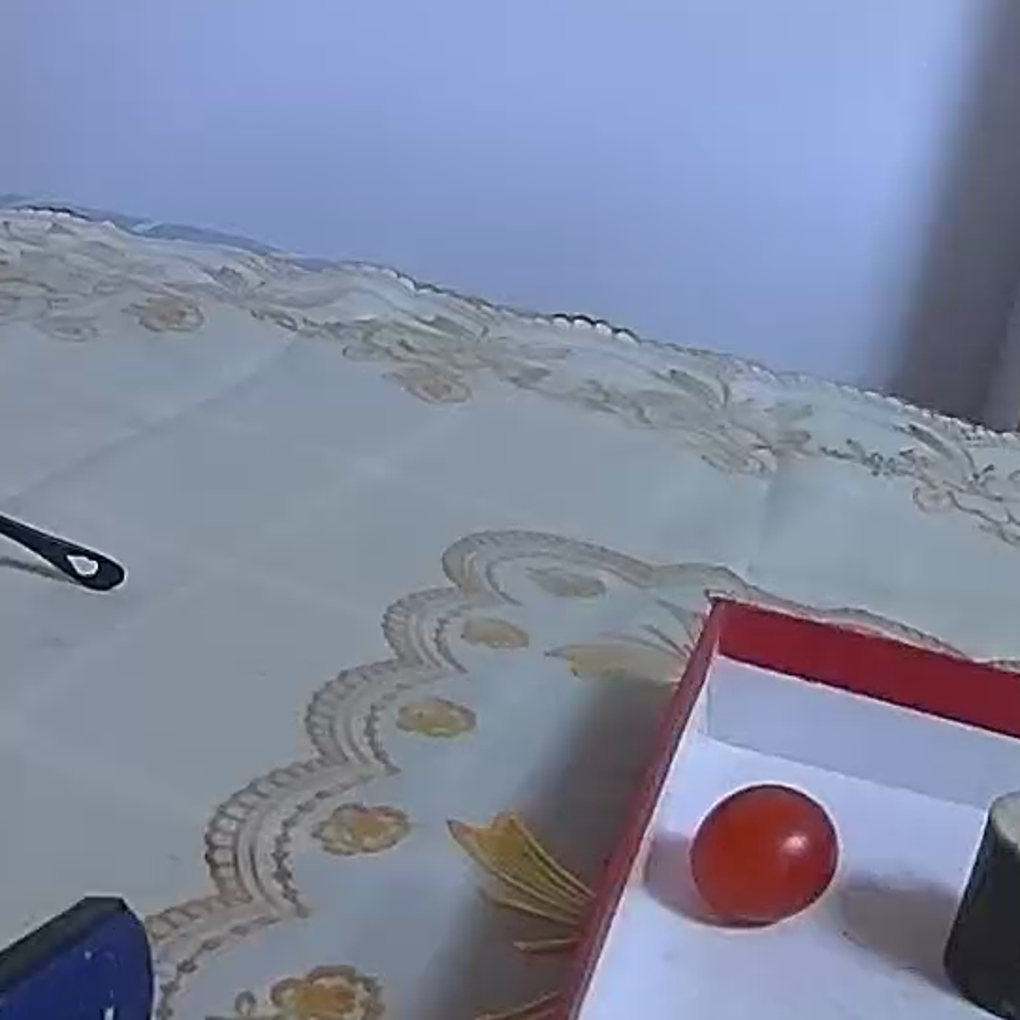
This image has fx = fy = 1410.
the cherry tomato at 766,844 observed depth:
25.8 cm
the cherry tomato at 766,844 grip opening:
2.8 cm
